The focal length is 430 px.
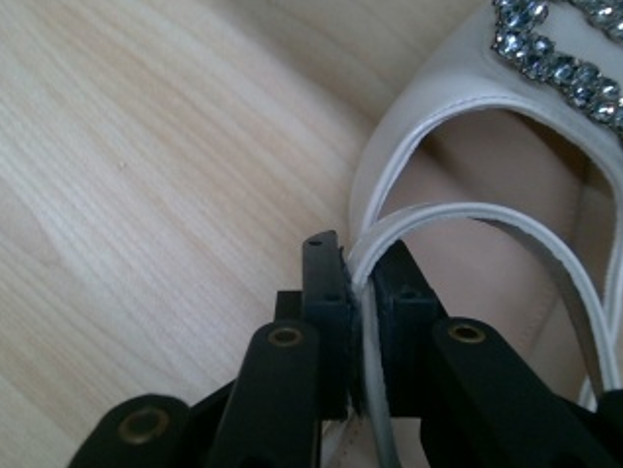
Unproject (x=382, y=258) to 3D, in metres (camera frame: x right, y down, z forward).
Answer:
(0.016, 0.005, 0.094)

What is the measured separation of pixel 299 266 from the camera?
0.466 ft

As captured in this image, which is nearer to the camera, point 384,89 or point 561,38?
point 561,38

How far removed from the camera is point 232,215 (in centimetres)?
14.1

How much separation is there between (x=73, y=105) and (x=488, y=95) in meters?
0.127

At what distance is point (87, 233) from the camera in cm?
14.0

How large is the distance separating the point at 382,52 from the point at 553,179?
0.239ft

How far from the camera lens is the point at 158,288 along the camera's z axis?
14.0 centimetres

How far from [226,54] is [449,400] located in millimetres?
125

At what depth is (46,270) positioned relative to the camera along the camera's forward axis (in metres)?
0.139

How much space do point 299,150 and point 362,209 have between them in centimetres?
4.3

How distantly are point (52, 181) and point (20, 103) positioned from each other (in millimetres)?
28

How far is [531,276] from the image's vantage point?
144 mm

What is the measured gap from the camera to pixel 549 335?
13.8 centimetres

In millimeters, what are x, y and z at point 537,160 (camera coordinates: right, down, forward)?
(77, -25, 145)

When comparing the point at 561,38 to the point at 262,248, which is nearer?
the point at 561,38

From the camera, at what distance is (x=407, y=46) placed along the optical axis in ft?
0.472

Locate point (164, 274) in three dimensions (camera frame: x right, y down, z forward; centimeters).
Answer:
(-4.9, 1.3, 14.0)

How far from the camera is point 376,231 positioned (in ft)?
0.317

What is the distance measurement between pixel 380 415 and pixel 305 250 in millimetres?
39
